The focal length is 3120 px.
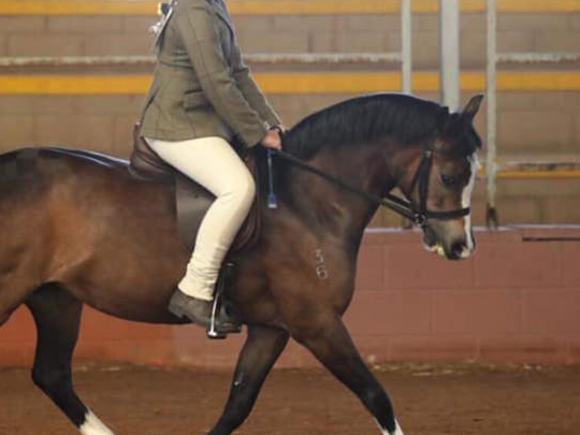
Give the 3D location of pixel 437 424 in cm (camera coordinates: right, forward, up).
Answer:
(70, 1482, -98)

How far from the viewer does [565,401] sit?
1610 centimetres

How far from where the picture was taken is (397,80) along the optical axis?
851 inches

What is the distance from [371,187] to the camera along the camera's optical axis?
11.8 meters

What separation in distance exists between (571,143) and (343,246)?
34.7ft

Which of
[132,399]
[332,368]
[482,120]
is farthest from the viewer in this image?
[482,120]

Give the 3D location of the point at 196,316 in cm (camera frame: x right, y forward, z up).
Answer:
(-35, 1150, -36)

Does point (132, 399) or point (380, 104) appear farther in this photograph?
point (132, 399)

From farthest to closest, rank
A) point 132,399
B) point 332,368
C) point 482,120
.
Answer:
point 482,120
point 132,399
point 332,368

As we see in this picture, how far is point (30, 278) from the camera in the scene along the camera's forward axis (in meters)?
12.0

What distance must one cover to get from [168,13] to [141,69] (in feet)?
36.8

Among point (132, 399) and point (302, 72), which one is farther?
point (302, 72)

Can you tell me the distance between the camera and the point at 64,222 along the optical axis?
12.0m

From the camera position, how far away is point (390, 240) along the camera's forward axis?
59.5 feet

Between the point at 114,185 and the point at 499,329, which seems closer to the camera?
the point at 114,185

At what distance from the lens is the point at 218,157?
11.4 m

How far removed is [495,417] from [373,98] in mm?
3701

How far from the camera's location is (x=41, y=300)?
12446mm

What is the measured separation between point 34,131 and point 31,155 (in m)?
9.95

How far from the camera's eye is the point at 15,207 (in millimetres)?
11966

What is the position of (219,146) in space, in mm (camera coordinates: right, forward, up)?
(-259, 11496, 261)

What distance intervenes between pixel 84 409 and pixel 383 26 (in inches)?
459

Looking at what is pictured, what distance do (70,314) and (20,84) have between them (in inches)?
384
